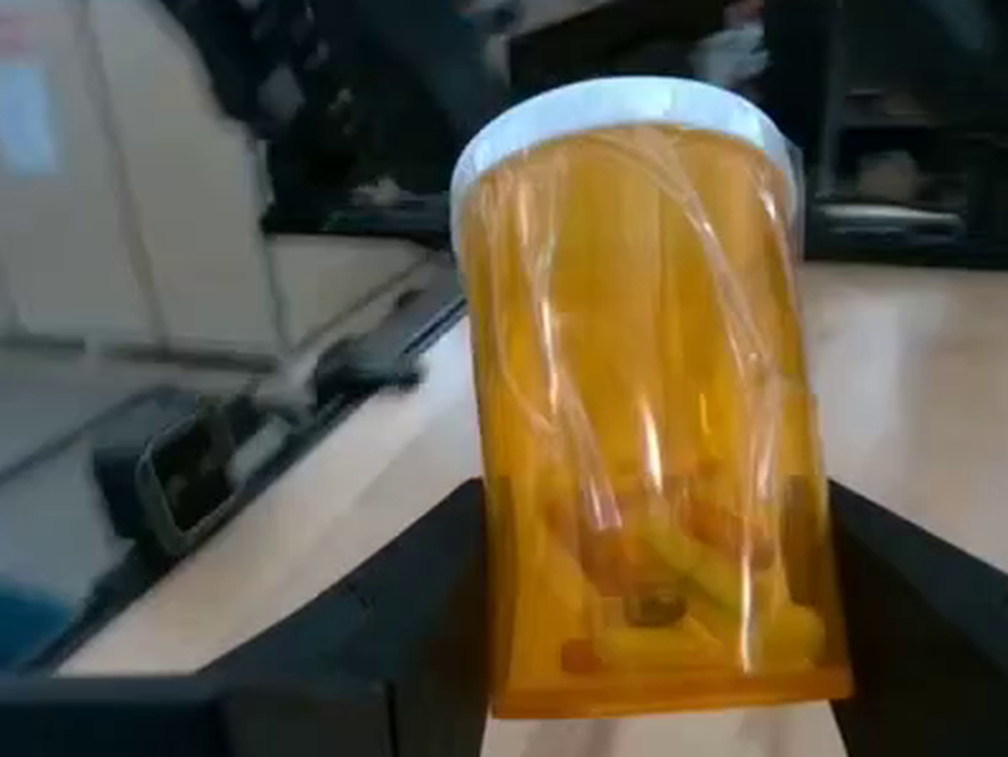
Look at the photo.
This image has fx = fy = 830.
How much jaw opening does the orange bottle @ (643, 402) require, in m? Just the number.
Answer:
0.04
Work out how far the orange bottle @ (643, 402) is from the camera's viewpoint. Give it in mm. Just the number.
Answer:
86
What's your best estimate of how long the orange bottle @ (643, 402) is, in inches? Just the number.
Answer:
3
